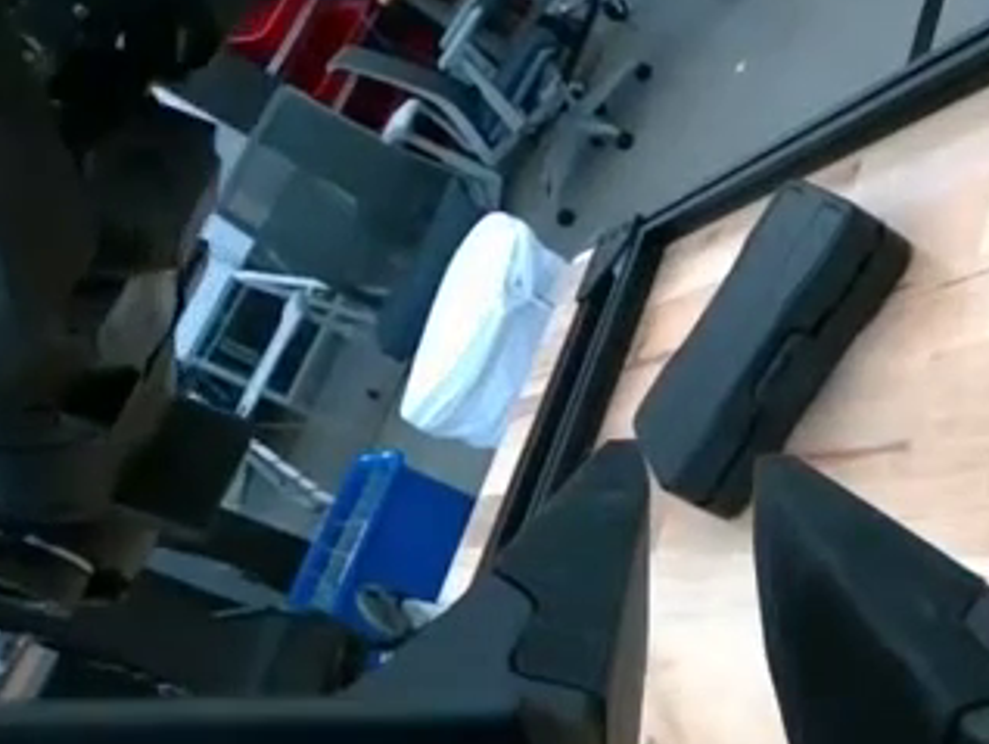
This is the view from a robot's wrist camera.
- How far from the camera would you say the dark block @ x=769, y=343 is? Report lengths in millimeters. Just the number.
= 457
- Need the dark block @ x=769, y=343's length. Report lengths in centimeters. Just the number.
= 15.6
